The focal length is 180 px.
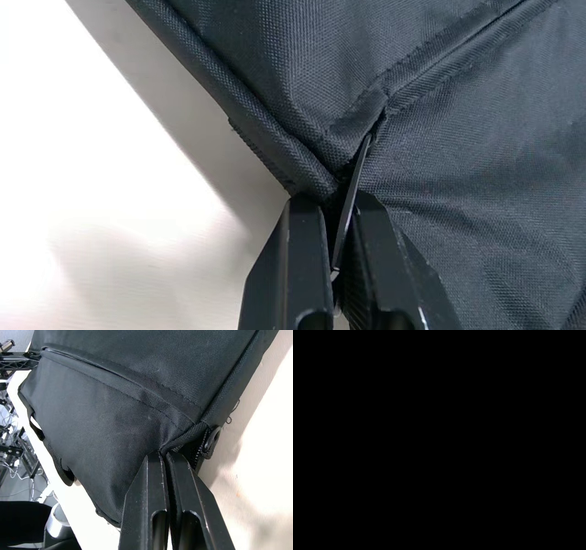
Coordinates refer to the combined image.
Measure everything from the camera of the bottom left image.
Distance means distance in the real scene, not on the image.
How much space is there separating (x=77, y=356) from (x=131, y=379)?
0.285 ft

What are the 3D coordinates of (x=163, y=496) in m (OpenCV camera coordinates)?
(0.006, 0.019, 0.060)

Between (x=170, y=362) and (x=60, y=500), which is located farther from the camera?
(x=60, y=500)

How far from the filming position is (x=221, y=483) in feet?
0.45

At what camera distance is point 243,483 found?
5.08 inches

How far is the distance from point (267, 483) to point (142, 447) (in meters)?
0.09

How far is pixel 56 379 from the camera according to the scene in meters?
0.19

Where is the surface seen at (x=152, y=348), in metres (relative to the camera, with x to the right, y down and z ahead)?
(0.004, -0.057, 0.111)

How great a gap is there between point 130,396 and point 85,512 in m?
0.18

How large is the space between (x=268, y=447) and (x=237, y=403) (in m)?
0.04

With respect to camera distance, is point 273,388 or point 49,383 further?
point 49,383

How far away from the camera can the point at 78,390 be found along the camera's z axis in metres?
0.15

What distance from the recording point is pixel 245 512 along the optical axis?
0.12 metres

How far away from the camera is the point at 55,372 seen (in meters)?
0.20

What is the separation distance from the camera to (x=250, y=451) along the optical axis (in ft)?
0.43

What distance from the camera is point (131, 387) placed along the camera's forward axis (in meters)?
0.11

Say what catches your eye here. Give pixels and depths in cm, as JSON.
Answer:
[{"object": "round zipper fitting", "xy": [211, 441], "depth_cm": 9.7}]
